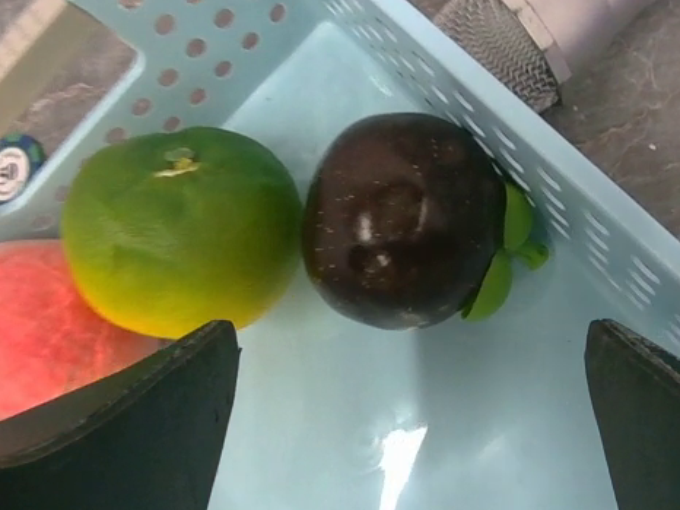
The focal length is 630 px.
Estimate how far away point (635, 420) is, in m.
0.115
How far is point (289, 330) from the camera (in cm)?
23.3
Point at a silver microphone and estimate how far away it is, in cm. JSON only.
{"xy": [537, 12], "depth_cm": 17.7}
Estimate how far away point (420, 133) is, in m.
0.169
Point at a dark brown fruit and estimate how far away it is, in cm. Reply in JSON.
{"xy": [404, 208], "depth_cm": 16.5}
